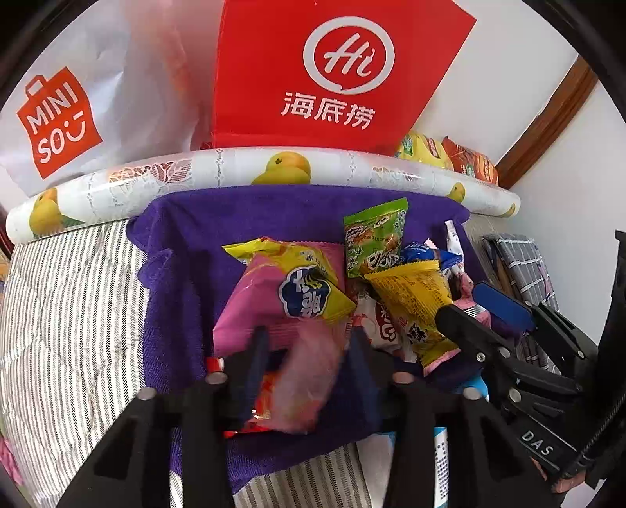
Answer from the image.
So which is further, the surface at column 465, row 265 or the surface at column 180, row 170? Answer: The surface at column 465, row 265
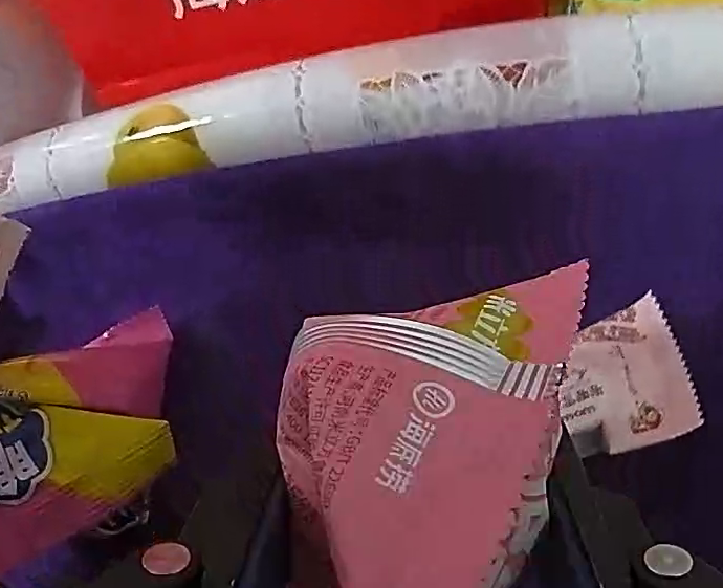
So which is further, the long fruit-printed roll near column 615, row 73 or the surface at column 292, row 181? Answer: The surface at column 292, row 181
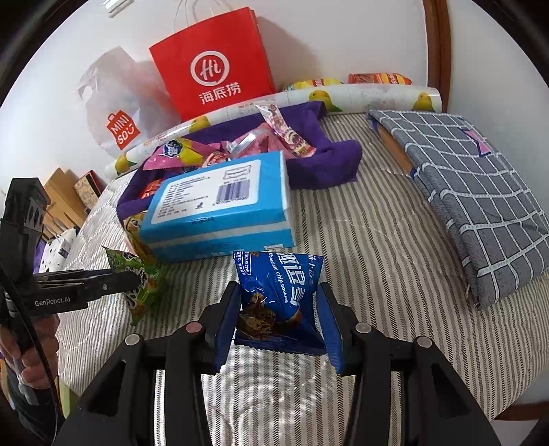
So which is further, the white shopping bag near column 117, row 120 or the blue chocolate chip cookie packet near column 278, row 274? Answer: The white shopping bag
